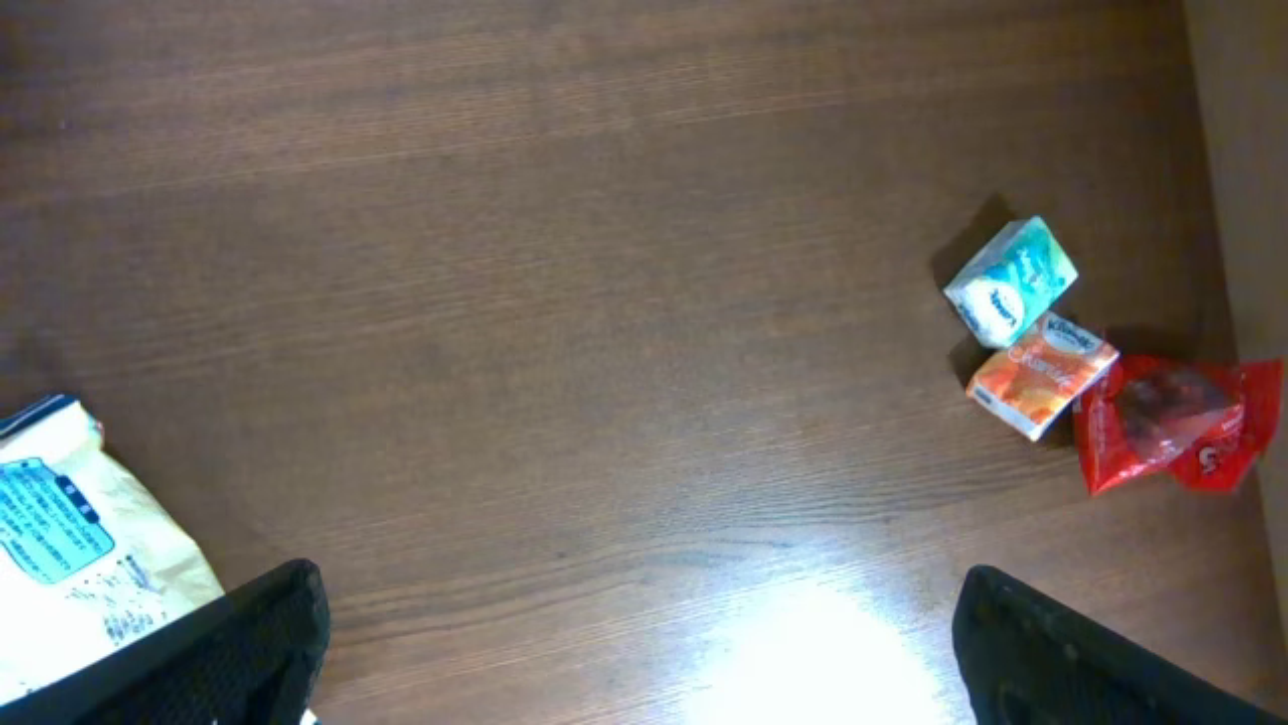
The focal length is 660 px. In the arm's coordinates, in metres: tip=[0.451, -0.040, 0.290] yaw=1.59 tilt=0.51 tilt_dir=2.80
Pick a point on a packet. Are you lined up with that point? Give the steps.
Packet: pixel (1035, 375)
Spot straight below the gripper: (542, 442)
Gap right in the picture ≈ 0.309 m
Gap up in the picture ≈ 0.040 m
Picture right, in the arm's axes = (cos(yaw), sin(yaw)) = (cos(1.59), sin(1.59)) = (-0.019, 1.000)
Picture up, in the arm's axes = (-sin(yaw), cos(yaw)) = (-1.000, -0.019)
Move = gap right * picture right + gap up * picture up = 0.309 * (-0.019, 1.000) + 0.040 * (-1.000, -0.019) = (-0.046, 0.308) m
Goal = tip + move = (0.451, -0.040) + (-0.046, 0.308) = (0.405, 0.268) m
Length of the move = sqrt((-0.046)^2 + 0.308^2) = 0.311 m
Lined up (within 0.02 m)? 0.311 >= 0.02, so no
